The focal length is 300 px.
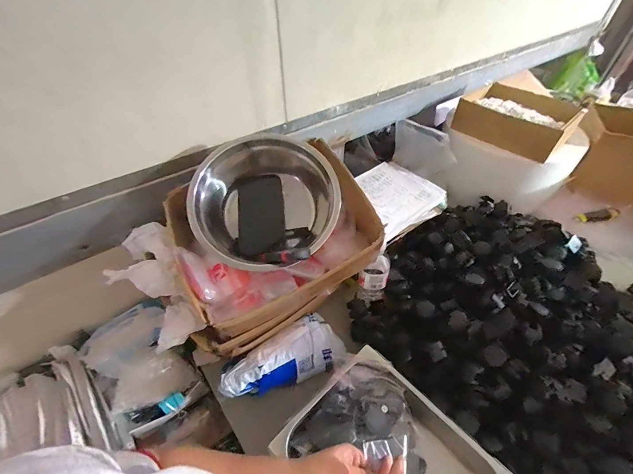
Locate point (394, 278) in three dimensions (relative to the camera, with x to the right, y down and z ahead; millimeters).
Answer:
(179, 95, 672)

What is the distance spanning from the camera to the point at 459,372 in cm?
56.4

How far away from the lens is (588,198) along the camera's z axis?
39.51 inches

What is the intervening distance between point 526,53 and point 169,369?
1577mm

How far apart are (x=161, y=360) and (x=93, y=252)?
25.3cm

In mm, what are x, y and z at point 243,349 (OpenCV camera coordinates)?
(-139, 215, 568)

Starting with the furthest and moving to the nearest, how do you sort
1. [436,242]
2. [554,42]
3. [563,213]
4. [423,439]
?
[554,42] → [563,213] → [436,242] → [423,439]

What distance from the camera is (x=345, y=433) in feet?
1.678

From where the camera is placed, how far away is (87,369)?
1.940ft

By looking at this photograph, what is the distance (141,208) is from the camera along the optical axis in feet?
1.907

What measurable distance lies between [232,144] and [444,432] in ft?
2.195

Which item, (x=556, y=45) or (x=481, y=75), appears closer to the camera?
(x=481, y=75)

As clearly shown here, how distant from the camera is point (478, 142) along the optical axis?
968mm

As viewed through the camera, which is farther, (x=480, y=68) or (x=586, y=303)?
(x=480, y=68)

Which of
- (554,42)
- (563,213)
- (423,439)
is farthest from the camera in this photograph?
(554,42)

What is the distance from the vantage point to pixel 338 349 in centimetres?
64.3

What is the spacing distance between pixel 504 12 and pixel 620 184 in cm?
68.8

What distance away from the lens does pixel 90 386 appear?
0.589m

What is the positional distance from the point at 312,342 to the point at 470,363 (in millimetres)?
307

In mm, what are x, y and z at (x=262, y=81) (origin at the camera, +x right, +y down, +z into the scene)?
(-104, -301, 581)

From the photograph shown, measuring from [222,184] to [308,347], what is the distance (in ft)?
1.196

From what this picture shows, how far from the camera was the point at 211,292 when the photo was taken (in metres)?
0.457

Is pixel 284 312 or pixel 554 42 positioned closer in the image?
pixel 284 312
